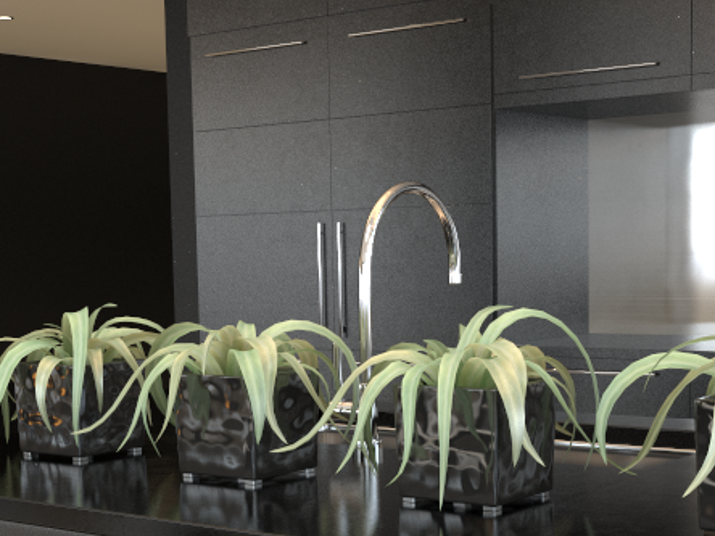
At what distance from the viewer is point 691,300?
5.31 m

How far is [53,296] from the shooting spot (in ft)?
32.5

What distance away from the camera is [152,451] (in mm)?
2244

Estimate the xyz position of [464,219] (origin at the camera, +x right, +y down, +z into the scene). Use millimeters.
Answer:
(377, -166, 5073)

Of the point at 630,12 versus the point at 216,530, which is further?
the point at 630,12

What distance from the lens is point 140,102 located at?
1064 cm

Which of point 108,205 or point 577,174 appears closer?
point 577,174

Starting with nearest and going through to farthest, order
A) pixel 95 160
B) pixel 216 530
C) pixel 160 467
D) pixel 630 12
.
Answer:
pixel 216 530 < pixel 160 467 < pixel 630 12 < pixel 95 160

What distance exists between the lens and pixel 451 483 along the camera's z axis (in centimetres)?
171

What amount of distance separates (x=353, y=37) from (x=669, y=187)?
1.29 metres

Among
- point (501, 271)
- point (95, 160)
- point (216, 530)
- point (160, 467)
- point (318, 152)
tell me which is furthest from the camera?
point (95, 160)

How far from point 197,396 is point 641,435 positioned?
86 cm

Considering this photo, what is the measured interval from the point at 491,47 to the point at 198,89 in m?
1.37

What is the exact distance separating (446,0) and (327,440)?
8.67ft

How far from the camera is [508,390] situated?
1.59 meters

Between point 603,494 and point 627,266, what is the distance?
3.76 metres

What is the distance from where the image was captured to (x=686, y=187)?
17.4 feet

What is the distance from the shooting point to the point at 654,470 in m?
1.96

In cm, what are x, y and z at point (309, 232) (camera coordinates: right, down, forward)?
(-18, -13, 549)

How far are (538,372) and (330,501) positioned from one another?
309mm

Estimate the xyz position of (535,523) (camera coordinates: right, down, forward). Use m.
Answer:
(0.20, 0.29, 1.60)

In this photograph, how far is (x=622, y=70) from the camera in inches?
185

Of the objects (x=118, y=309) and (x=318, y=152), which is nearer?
(x=318, y=152)
